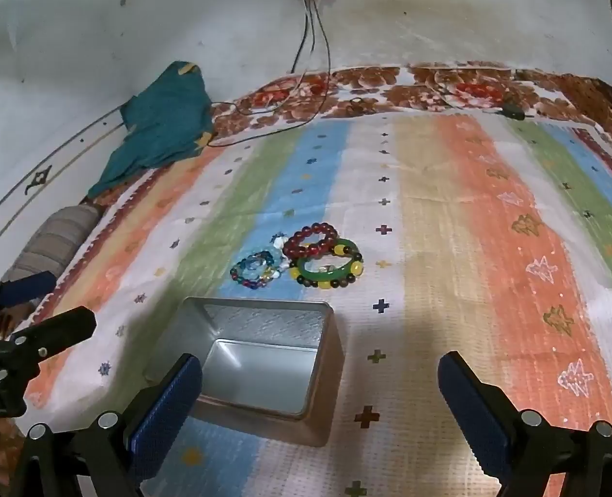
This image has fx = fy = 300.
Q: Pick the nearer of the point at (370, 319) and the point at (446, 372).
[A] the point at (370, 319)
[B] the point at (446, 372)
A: B
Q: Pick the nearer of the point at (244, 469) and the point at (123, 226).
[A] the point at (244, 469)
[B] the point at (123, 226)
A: A
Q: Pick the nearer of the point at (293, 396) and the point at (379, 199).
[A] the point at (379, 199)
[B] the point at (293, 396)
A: B
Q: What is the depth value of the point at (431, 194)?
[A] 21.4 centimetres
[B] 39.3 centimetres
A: B
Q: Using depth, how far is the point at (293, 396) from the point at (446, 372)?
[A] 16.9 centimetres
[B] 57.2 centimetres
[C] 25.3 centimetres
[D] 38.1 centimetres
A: A
